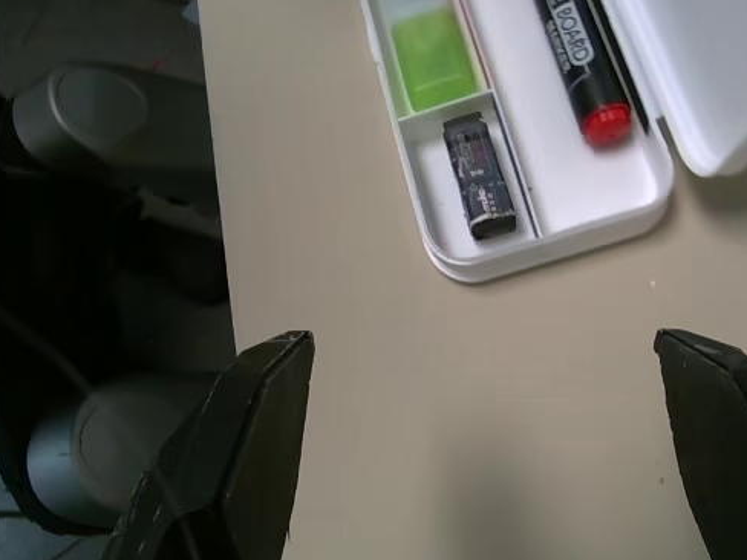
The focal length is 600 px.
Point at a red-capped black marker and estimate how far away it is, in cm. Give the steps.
Pixel: (597, 97)
Opposite edges: (552, 51), (600, 36)
Span in pixels = √((600 - 552)² + (51 - 36)²) = 50 px
Actual span ≈ 1.7 cm
Depth = focal length · actual span / span in pixels = 600 · 1.7 / 50 = 20.4 cm
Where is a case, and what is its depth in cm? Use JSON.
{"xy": [730, 35], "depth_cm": 17.1}
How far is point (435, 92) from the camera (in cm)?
22.0
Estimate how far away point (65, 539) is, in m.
0.914
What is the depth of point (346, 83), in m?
0.240
